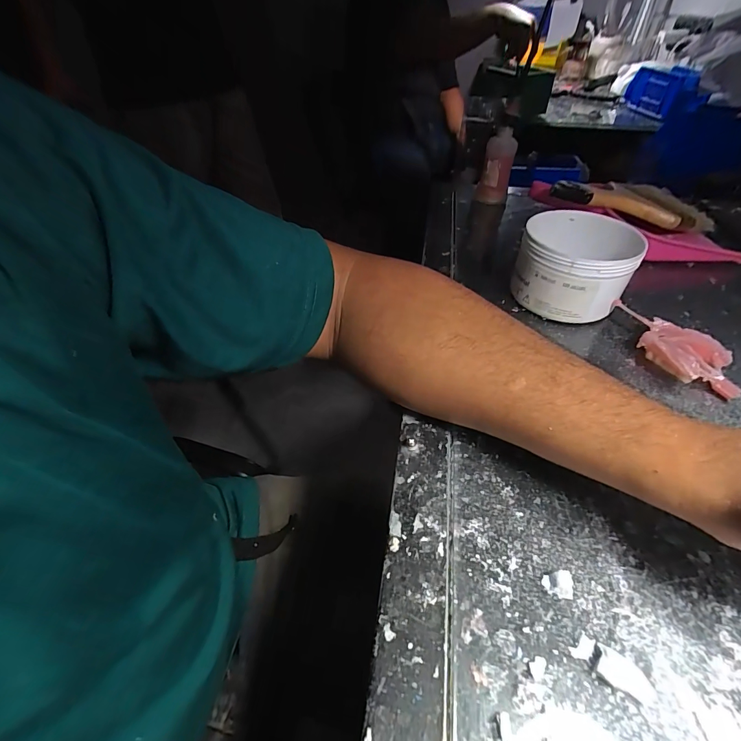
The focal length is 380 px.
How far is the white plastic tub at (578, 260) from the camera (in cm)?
33.6
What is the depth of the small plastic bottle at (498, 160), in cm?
49.4
